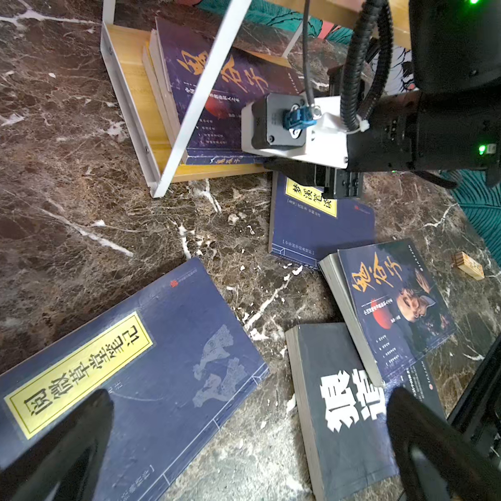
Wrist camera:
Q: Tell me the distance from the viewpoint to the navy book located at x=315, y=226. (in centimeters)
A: About 39.4 centimetres.
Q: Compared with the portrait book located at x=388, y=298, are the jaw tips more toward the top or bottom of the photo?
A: Bottom.
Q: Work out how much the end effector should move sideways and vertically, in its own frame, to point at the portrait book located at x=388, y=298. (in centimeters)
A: Right by 19.5 centimetres, down by 14.6 centimetres.
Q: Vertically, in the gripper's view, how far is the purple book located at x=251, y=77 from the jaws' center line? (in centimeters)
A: Up by 10.2 centimetres.
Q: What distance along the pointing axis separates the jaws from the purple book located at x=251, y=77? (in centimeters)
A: About 34.2 centimetres.
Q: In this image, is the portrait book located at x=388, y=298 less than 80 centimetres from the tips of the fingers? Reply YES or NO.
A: YES.
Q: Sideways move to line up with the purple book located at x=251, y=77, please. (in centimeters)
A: Right by 1.1 centimetres.
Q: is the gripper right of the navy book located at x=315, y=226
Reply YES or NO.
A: NO.
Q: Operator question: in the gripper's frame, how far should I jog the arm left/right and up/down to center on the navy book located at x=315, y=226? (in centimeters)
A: Right by 10.0 centimetres, down by 7.1 centimetres.
